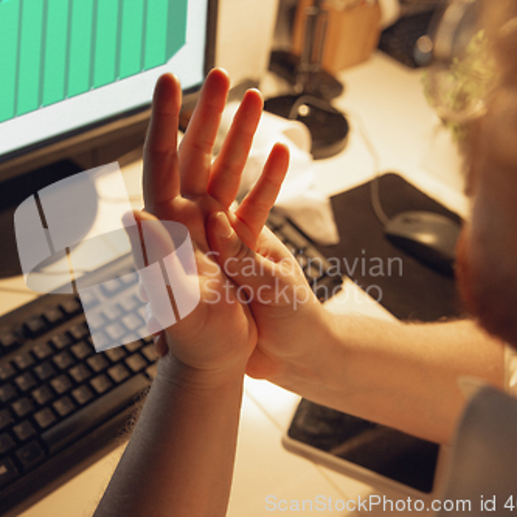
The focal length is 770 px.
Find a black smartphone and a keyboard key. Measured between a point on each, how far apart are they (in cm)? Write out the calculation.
Black smartphone: pixel (364, 449), depth ≈ 58.7 cm
Keyboard key: pixel (92, 415), depth ≈ 57.3 cm
Difference across the image ≈ 20.7 cm
Depth difference = 58.7 - 57.3 = 1.4 cm
Total distance = √(difference across the image² + depth difference²) = √(20.7² + 1.4²) = 20.7 cm
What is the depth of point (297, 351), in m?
0.598
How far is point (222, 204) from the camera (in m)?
0.580
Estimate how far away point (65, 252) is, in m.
0.722
